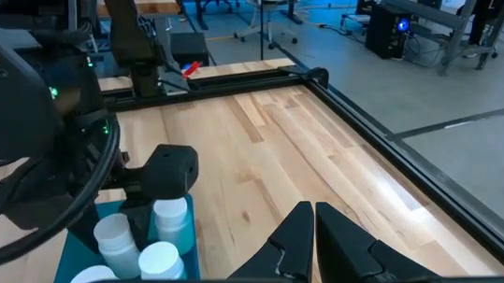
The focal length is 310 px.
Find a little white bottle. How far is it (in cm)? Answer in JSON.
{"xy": [173, 220], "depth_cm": 33.1}
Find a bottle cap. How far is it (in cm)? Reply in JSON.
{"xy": [160, 261], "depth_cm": 28.1}
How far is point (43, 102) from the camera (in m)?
0.18
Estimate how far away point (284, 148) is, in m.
0.56
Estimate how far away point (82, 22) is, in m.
0.22
